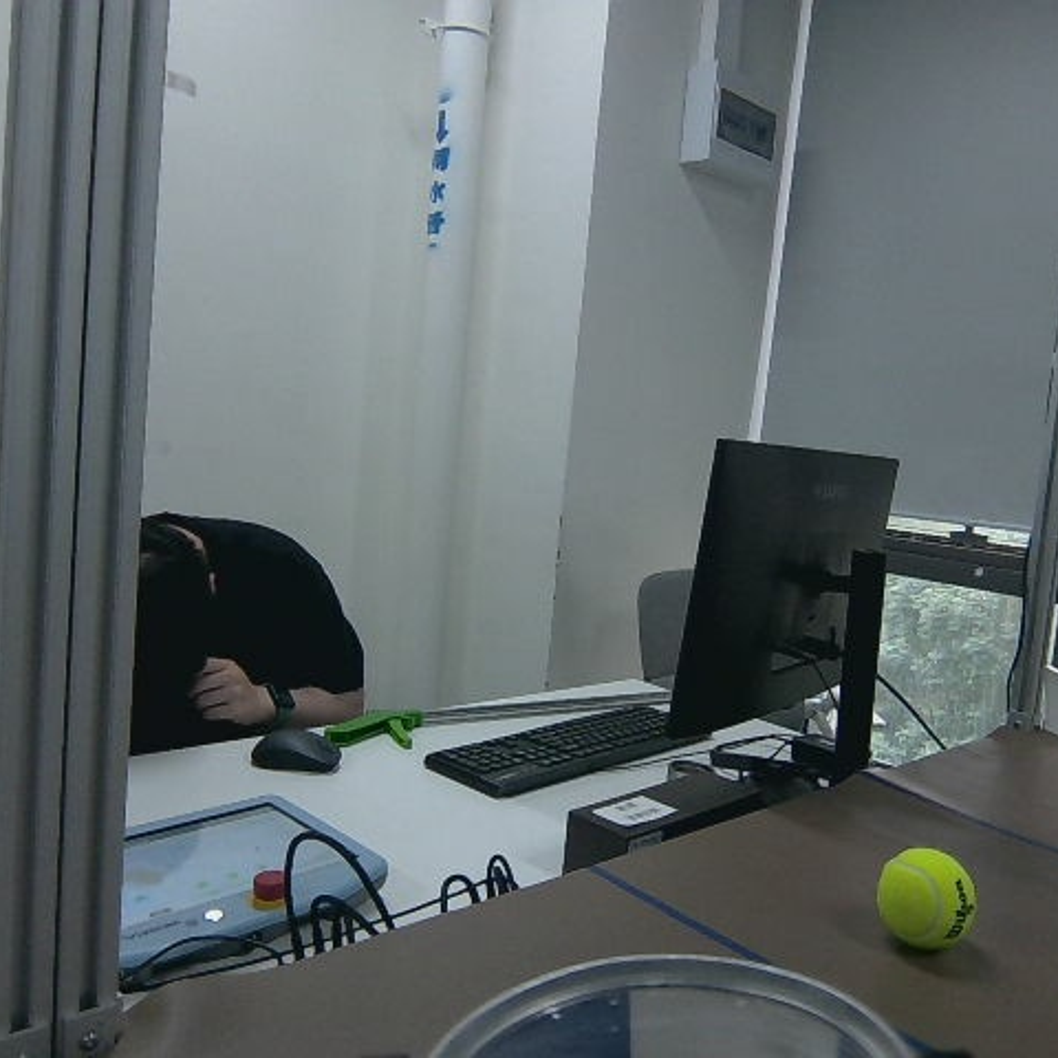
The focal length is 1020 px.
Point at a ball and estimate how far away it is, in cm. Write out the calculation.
Location: (926, 898)
Edges: (926, 849), (926, 948)
Apparent size = 948 - 849 = 99 px
Actual size ≈ 6.6 cm
Distance from the camera = focal length · actual size / apparent size = 1020 · 6.6 / 99 = 68.0 cm
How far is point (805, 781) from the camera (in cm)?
125.1
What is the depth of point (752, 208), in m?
2.85
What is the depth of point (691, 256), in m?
2.70
